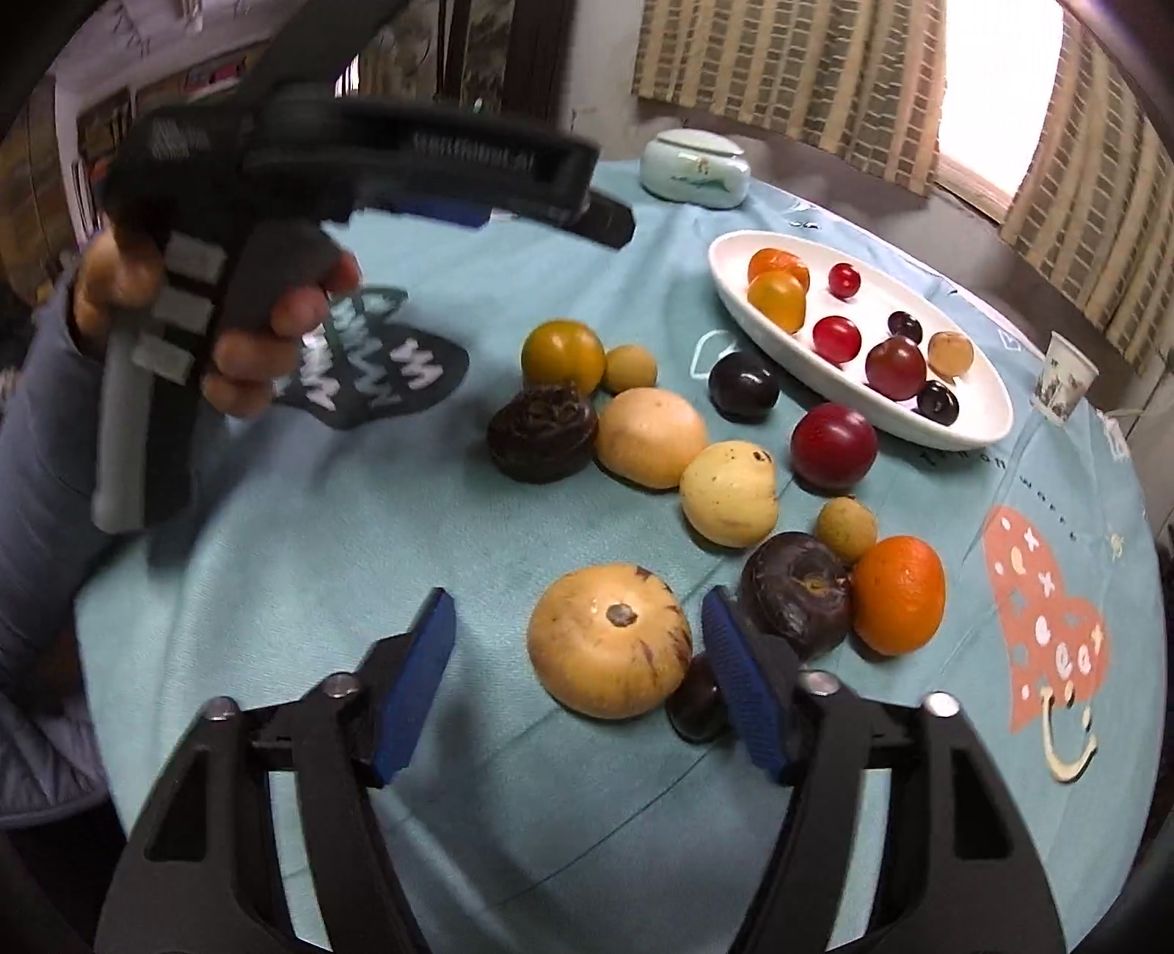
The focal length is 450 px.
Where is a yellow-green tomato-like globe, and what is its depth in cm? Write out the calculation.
Location: (563, 357)
Edge pixels: (522, 346), (605, 364)
Apparent span = sqrt((605 - 522)^2 + (364 - 346)^2) = 85 px
Physical span ≈ 3.8 cm
Depth = focal length * physical span / apparent span = 450 * 3.8 / 85 = 20.1 cm
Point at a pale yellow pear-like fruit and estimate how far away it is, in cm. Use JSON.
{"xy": [728, 494], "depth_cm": 14.7}
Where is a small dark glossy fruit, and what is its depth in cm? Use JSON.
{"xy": [698, 705], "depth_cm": 11.1}
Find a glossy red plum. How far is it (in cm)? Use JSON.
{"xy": [835, 446], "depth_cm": 16.8}
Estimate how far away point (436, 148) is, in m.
0.079
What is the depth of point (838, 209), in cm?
85.6
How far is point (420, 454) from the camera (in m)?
0.180
